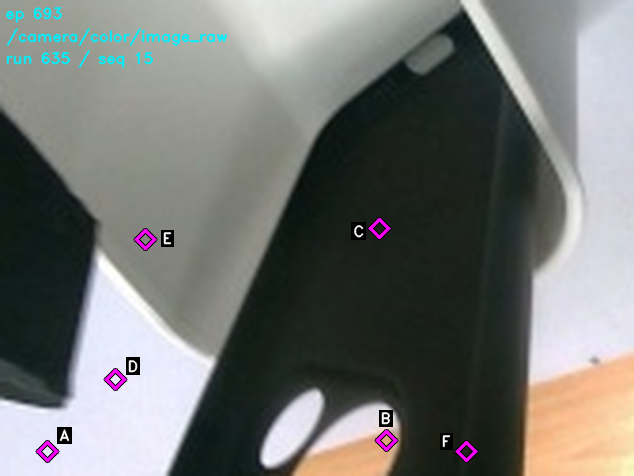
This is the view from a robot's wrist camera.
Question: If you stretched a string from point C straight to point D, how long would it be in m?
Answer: A straight line from point C to point D would be 0.212 metres long.

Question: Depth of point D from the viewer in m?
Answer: Point D has a depth from the camera of 0.349 metres.

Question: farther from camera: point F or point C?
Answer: Of the pair point F and point C, the one farther out is point C.

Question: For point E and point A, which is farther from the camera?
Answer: Seen from the camera, of point E and point A the further one is point A.

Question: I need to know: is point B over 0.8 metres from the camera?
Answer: No

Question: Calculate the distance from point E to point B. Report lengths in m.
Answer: Measured in 3D, the distance from point E to point B is 0.204 metres.

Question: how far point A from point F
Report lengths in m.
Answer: Measured in 3D, the distance from point A to point F is 0.341 metres.

